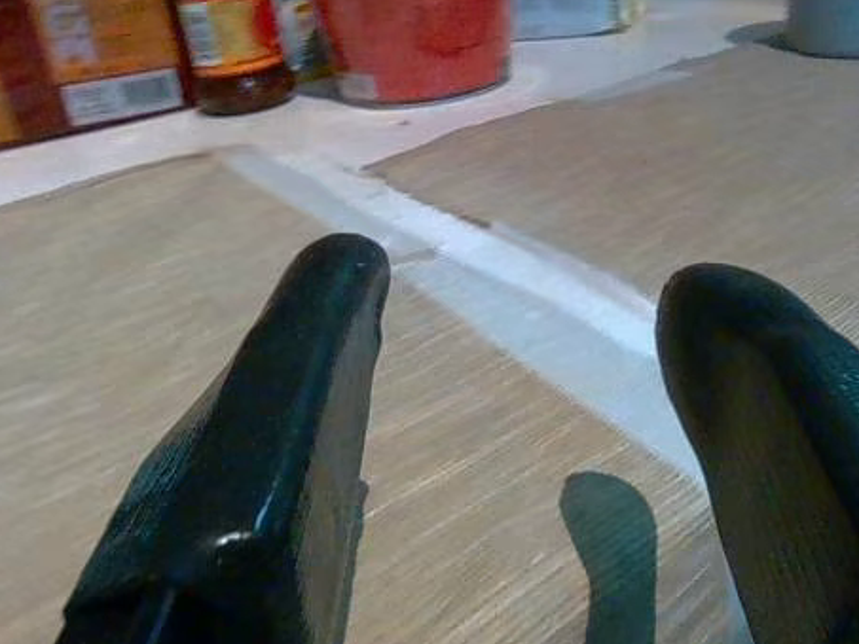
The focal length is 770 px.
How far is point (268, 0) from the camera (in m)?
0.458
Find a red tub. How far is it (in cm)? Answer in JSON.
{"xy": [416, 14], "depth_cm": 40.8}
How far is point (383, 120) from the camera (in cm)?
42.1
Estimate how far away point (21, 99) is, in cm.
44.9
